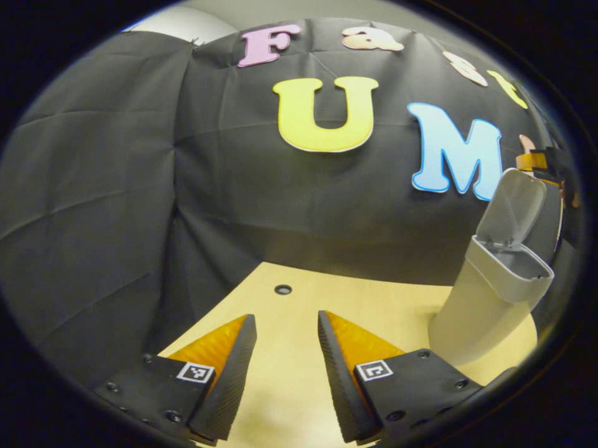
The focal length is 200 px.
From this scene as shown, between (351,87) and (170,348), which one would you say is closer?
(170,348)

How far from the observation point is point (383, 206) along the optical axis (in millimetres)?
593

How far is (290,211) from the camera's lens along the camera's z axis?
2.252ft

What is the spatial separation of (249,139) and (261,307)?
2.167 ft

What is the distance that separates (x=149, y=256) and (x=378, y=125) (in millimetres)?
1064

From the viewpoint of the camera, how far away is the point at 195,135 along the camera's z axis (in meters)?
0.722

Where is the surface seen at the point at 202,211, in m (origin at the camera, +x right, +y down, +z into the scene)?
(-0.426, -0.064, 0.805)

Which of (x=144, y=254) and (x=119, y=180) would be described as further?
(x=144, y=254)

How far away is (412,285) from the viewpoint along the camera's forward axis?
26.59 inches

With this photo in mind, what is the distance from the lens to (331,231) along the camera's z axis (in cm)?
66.5

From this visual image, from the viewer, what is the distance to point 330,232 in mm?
668

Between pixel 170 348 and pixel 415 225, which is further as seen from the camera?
pixel 415 225

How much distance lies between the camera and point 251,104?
2.033 feet

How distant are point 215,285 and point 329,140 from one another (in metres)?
0.898

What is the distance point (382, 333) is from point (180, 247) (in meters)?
0.968

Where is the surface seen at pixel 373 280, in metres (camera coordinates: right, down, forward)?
(0.298, 0.253, 0.723)

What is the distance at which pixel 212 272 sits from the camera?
2.919ft

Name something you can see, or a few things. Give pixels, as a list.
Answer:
- garbage bin (481, 311)
